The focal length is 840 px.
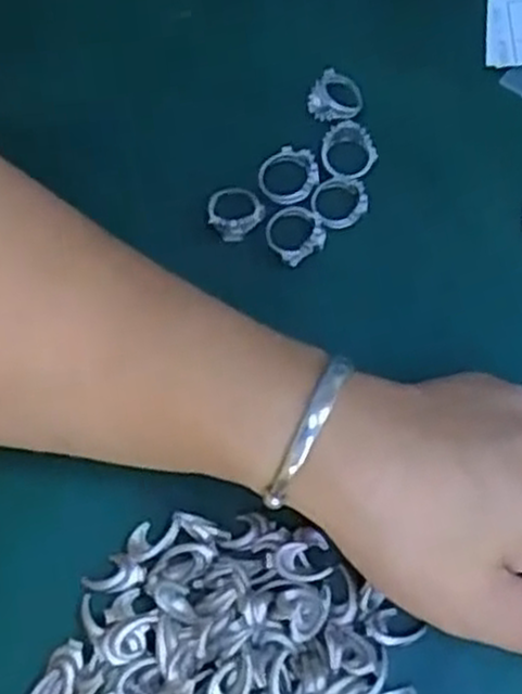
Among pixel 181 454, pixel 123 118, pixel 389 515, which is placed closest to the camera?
pixel 389 515

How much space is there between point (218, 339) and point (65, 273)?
0.164 feet

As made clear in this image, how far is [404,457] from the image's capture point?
23.7 cm

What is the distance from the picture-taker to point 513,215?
324 millimetres

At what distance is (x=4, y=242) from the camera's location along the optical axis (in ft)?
0.852

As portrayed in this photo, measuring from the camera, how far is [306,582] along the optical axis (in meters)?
0.280

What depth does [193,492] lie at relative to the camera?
301 millimetres

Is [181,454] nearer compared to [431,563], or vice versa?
[431,563]

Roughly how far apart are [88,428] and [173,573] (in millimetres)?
61

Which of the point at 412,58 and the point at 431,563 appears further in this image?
the point at 412,58

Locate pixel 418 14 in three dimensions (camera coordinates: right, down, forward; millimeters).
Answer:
(70, -148, 361)

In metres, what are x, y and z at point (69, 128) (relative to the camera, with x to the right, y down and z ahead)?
(-0.081, -0.093, 0.356)

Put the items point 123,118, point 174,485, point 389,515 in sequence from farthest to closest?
point 123,118 → point 174,485 → point 389,515

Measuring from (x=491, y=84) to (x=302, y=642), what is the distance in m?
0.230

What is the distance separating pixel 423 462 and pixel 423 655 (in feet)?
0.285

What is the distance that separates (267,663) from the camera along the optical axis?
0.270 metres

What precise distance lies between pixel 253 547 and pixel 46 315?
0.105 metres

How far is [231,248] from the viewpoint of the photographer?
32.7cm

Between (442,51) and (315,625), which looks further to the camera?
(442,51)

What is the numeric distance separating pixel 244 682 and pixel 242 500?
0.059 m

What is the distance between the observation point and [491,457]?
0.779 feet

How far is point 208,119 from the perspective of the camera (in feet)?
1.149

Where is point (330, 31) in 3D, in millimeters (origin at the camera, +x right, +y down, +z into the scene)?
(30, -137, 356)
